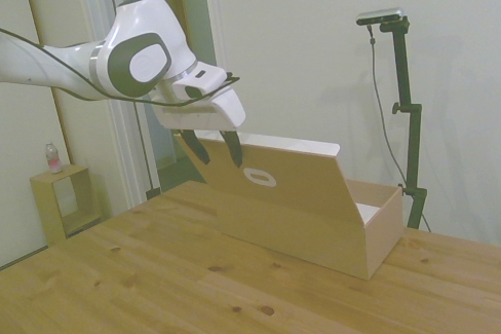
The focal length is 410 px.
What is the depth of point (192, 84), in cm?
66.9
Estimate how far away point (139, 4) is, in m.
0.617
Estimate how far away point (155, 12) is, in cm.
62.8
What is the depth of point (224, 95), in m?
0.682
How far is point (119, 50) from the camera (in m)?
0.580
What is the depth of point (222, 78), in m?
0.682
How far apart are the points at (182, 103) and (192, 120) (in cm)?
5.0
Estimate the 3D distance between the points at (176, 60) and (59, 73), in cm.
18.1
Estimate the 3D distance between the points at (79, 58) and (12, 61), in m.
0.096
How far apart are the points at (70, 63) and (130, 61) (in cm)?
12.7
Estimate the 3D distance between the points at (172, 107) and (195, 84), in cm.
11.7
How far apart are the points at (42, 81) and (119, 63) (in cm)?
13.3
